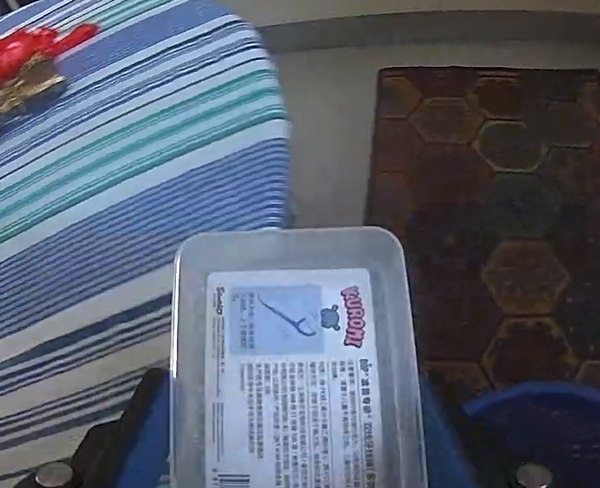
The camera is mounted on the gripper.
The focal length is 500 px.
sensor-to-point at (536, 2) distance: 77 centimeters
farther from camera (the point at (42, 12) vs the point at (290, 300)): the point at (42, 12)
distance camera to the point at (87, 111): 30 centimeters
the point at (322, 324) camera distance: 12 centimeters
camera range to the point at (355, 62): 94 centimeters
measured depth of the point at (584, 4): 75 centimeters
